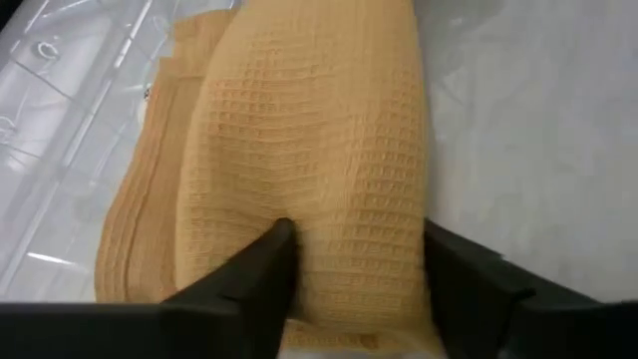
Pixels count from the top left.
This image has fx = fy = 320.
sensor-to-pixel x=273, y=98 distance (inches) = 4.4
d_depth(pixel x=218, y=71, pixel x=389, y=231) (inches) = 1.0
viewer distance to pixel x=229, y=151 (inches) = 4.3
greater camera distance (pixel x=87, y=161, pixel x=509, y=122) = pixel x=87, y=161
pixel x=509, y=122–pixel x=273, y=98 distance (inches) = 3.3
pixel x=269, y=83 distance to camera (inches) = 4.4
